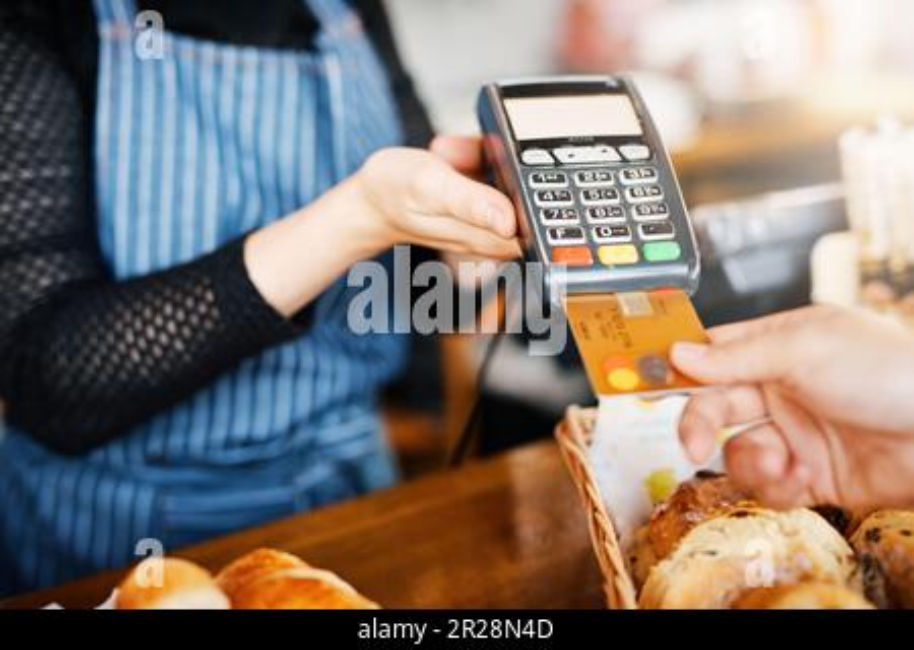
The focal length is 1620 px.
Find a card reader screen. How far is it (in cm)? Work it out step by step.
Location: (571, 116)
Edge pixels: (508, 116), (636, 116)
Apparent size = 636 - 508 = 128 px
Physical size ≈ 6.3 cm
Distance from the camera = focal length × physical size / apparent size = 1620 × 6.3 / 128 = 79.7 cm
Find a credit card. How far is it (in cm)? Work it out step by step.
Location: (632, 340)
Edge pixels: (571, 332), (705, 342)
Apparent size = √((705 - 571)² + (342 - 332)²) = 134 px
Physical size ≈ 5.8 cm
Distance from the camera = focal length × physical size / apparent size = 1620 × 5.8 / 134 = 70.1 cm
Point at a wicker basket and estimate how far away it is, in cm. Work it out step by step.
Location: (596, 508)
Edge pixels: (569, 407), (624, 608)
Apparent size = √((624 - 569)² + (608 - 407)²) = 208 px
Physical size ≈ 9.5 cm
Distance from the camera = focal length × physical size / apparent size = 1620 × 9.5 / 208 = 74.0 cm
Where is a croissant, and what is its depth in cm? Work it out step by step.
Location: (285, 583)
Edge pixels: (218, 575), (376, 606)
Apparent size = √((376 - 218)² + (606 - 575)²) = 161 px
Physical size ≈ 7.2 cm
Distance from the camera = focal length × physical size / apparent size = 1620 × 7.2 / 161 = 72.4 cm
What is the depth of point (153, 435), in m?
1.059
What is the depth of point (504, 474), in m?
1.015
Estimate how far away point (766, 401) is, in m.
0.797
